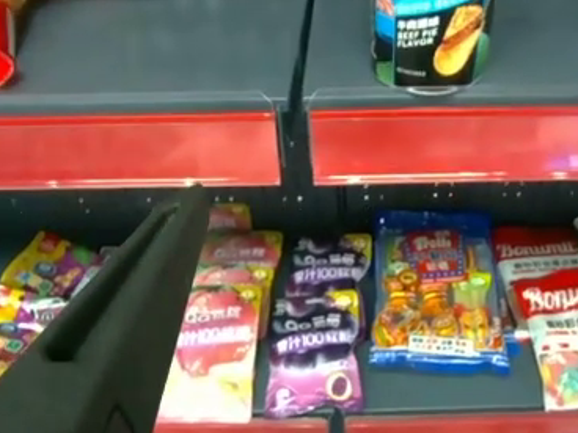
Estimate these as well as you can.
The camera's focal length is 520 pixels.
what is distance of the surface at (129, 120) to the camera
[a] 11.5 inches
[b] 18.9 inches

a

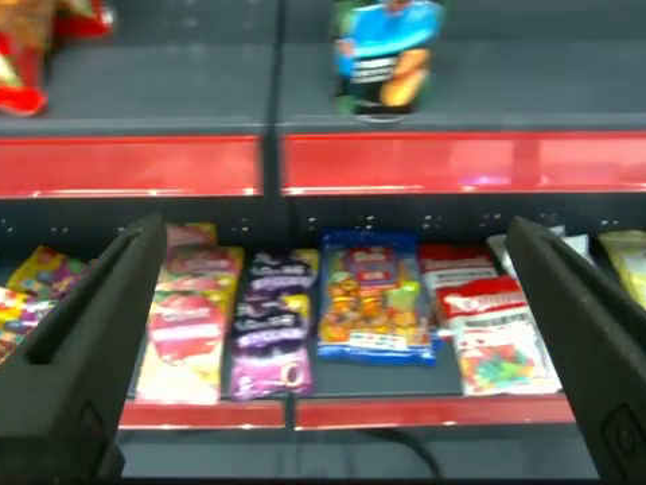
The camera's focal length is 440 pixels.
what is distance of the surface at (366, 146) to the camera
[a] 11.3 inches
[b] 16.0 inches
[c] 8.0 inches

a

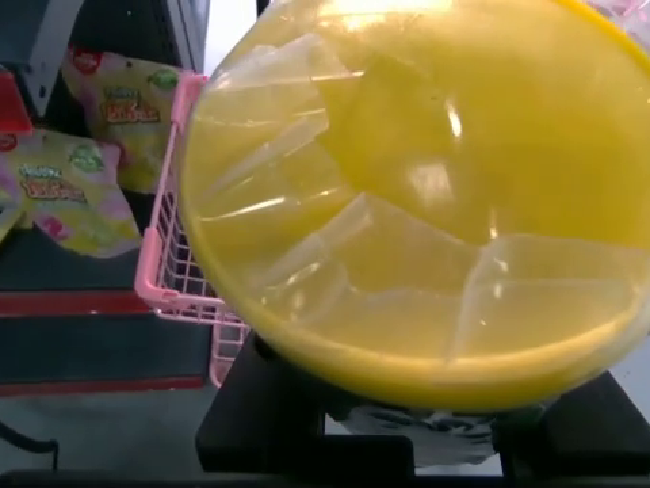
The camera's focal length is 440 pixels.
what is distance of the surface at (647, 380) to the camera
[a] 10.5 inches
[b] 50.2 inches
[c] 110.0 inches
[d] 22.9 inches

b

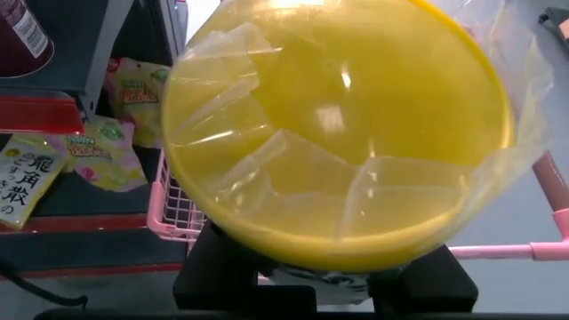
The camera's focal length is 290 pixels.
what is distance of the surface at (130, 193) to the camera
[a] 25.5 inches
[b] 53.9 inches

a

